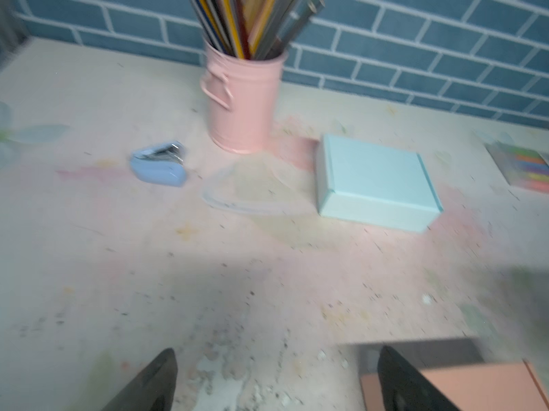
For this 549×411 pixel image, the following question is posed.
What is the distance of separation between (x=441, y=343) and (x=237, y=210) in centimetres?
26.8

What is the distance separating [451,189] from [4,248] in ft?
1.916

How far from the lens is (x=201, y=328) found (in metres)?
0.207

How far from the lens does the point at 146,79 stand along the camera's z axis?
402mm

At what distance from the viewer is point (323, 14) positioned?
1.434ft

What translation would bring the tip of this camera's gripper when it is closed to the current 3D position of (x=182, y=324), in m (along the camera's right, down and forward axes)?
(-0.085, 0.045, 0.117)

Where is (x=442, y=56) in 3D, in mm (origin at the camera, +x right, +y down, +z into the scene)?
(344, -284, 498)

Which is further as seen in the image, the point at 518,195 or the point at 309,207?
the point at 518,195

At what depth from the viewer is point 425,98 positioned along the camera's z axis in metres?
0.566

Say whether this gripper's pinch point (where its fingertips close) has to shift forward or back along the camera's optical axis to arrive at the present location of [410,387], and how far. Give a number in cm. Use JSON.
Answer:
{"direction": "back", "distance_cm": 2.4}

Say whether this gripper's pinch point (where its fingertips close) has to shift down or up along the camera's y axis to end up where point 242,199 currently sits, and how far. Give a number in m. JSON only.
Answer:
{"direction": "up", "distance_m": 0.064}

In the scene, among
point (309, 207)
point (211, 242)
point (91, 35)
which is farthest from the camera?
point (91, 35)

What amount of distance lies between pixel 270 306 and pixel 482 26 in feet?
2.019

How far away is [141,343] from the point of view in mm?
193

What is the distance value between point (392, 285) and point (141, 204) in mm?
308

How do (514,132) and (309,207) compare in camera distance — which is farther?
(514,132)

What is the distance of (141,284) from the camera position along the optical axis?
0.220 meters

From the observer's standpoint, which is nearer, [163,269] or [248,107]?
[163,269]

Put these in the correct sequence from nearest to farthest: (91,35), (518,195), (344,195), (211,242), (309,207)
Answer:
(211,242) → (344,195) → (309,207) → (518,195) → (91,35)

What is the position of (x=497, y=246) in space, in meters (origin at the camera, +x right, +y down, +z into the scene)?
(0.331, 0.058, 0.338)

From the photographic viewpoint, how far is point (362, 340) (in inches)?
8.91

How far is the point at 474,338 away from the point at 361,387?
15.3 centimetres

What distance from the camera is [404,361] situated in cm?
7.7

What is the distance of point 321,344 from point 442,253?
0.215m

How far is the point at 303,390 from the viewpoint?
19.4 centimetres

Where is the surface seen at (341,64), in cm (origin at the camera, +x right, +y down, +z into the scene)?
(13.9, -27.0, 50.3)

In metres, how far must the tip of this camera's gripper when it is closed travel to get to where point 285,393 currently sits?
0.140
